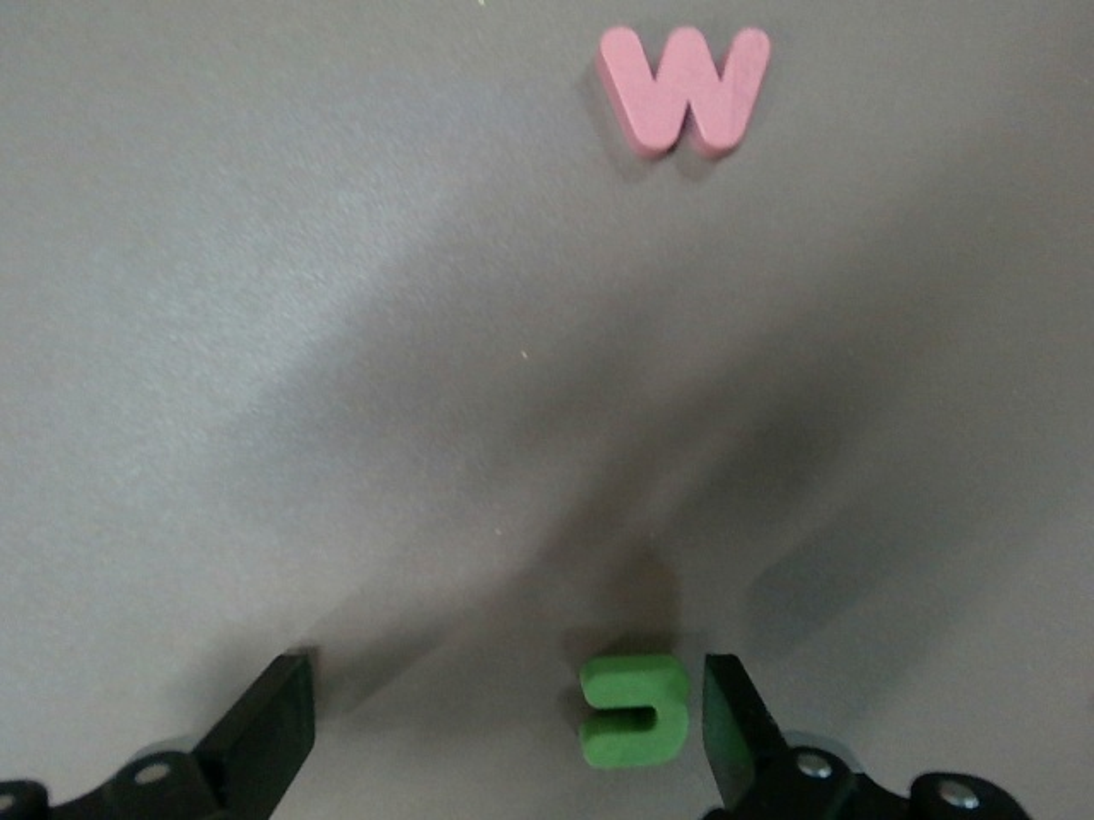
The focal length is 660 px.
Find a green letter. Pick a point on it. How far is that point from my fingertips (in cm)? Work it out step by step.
Where the fingertips would meet: pixel (510, 667), depth ≈ 16.4 cm
Green letter: pixel (636, 713), depth ≈ 15.5 cm
Ahead = object depth − fingertip depth = 15.5 − 16.4 = -0.9 cm
Right of the fingertips ≈ 3.0 cm
Down from the fingertips ≈ 0.8 cm
Distance = √(ahead² + right² + down²) = √((-0.9)² + 3.0² + 0.8²) = 3.2 cm
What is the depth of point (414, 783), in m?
0.152
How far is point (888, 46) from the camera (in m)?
0.148
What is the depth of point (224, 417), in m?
0.139
